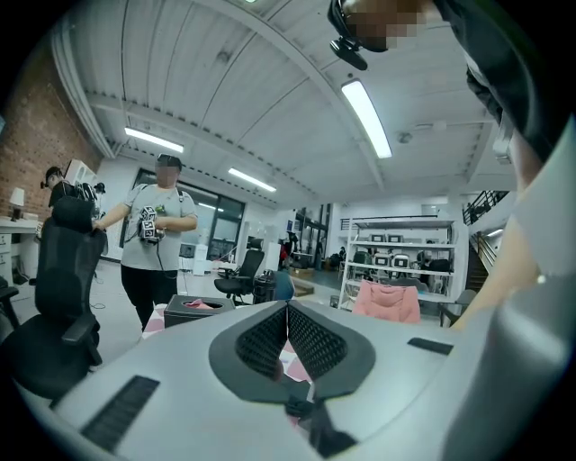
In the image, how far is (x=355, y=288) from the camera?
2.61 m

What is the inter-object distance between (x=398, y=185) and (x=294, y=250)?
4347 millimetres

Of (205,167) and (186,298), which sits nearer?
(186,298)

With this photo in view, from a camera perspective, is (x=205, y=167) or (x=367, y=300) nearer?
(x=367, y=300)

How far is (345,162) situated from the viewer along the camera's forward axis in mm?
2409

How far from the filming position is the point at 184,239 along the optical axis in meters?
3.55

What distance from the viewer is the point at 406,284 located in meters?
1.75

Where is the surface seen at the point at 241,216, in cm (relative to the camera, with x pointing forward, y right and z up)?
(486.1, -173.4, 58.8)

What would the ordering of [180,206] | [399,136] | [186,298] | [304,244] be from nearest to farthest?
[186,298], [180,206], [399,136], [304,244]

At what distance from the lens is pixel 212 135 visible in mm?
2008

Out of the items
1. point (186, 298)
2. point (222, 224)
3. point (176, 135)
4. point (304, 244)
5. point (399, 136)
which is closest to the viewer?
point (186, 298)

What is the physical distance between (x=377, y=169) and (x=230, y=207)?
4.47 m

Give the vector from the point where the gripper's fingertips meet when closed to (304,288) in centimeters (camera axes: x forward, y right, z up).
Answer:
(360.3, 45.7, -156.3)

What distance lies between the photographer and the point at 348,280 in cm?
255.1

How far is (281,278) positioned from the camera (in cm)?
160.4

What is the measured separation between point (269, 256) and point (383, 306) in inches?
160.40

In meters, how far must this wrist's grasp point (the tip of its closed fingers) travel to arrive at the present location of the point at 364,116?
1.80

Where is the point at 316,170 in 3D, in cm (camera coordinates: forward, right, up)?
(287.5, 63.0, 139.7)

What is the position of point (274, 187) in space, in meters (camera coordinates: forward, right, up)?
(3.308, -0.362, 1.126)

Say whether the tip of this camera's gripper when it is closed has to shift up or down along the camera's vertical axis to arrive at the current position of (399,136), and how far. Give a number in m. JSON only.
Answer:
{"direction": "up", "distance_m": 1.224}

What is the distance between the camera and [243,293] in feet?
5.97

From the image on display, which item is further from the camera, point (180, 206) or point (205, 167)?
point (205, 167)

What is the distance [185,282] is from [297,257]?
3865mm

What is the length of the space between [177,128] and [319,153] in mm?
2566

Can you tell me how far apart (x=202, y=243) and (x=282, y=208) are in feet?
10.03

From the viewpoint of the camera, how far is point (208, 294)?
7.596ft

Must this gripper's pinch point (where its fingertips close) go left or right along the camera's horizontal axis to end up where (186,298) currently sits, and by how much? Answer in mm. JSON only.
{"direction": "left", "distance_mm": 339}
